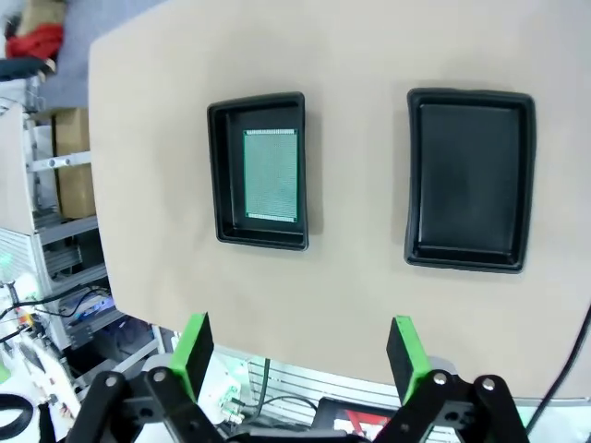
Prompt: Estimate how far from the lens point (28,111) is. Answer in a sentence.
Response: The camera is 79.2 in from point (28,111).

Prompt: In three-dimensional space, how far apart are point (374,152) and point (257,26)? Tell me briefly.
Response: roughly 9.1 in

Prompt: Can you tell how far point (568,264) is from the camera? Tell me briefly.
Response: Estimated at 11.7 in.

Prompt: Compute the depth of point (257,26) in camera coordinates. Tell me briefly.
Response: 15.0 in or so.

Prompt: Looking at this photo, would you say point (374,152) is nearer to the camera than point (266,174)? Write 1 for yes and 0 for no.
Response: 1

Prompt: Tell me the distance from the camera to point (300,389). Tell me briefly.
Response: Somewhere near 26.9 in.

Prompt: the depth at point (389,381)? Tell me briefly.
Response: Estimated at 17.0 in.

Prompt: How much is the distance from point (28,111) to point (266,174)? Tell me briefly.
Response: roughly 113.8 in

